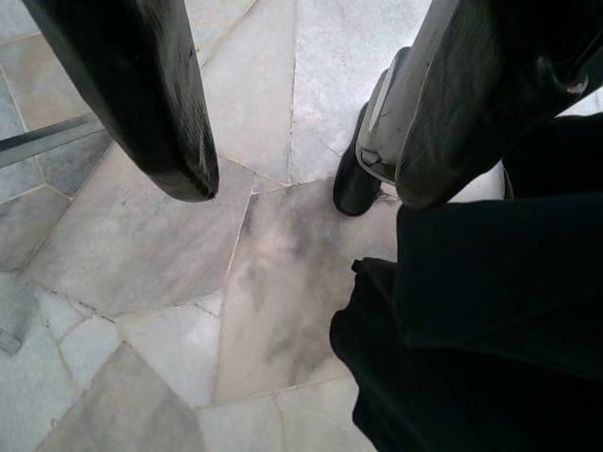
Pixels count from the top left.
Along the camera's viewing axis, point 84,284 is 0.635 metres out.
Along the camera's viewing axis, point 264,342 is 0.642 metres out.
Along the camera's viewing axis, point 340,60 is 0.604 metres out.
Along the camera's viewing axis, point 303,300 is 0.630 metres out.
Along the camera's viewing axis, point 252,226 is 0.621 metres out.
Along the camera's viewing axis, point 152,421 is 0.652 metres out.
